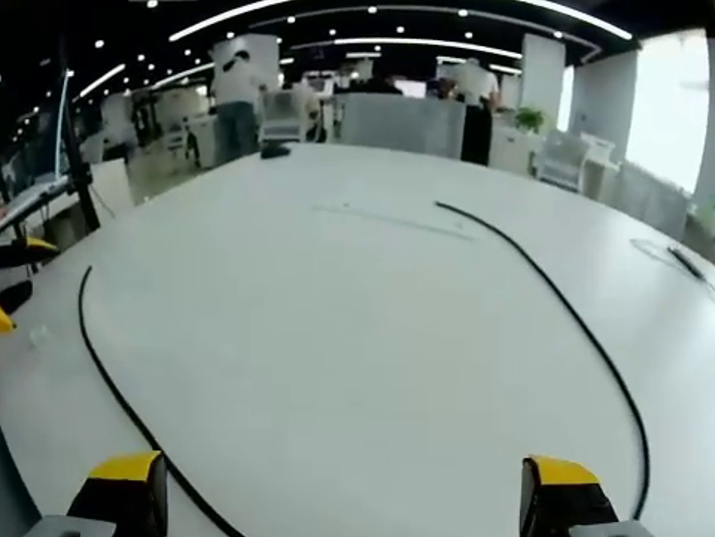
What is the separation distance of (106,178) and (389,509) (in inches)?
84.24

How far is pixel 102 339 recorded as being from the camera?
0.837ft

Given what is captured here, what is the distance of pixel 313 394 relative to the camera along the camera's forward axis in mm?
223

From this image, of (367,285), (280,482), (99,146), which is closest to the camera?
(280,482)

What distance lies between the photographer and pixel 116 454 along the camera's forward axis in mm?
154

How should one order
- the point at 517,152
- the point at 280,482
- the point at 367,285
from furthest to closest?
the point at 517,152 > the point at 367,285 > the point at 280,482

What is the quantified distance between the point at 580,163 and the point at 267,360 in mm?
3342

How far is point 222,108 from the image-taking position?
9.921ft

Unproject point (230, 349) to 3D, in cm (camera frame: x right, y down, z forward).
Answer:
(-11.4, 7.1, 25.8)

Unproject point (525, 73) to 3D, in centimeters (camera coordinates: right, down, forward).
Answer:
(288.9, -340.0, 407.9)

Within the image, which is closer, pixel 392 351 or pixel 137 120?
pixel 392 351

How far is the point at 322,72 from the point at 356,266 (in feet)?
12.109

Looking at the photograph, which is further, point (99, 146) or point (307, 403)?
point (99, 146)

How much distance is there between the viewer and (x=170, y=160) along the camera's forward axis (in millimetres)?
3998

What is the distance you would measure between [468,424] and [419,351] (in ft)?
0.265

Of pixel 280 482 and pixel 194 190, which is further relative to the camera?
pixel 194 190

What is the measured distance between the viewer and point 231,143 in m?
3.191

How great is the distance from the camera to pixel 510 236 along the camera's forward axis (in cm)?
48.9

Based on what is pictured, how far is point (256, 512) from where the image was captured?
5.53 inches

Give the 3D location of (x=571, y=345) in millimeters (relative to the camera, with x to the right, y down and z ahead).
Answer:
(229, 72, 272)

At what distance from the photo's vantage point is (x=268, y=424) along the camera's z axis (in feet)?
0.648

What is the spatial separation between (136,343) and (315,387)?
7.62 inches

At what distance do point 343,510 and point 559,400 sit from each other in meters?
0.199
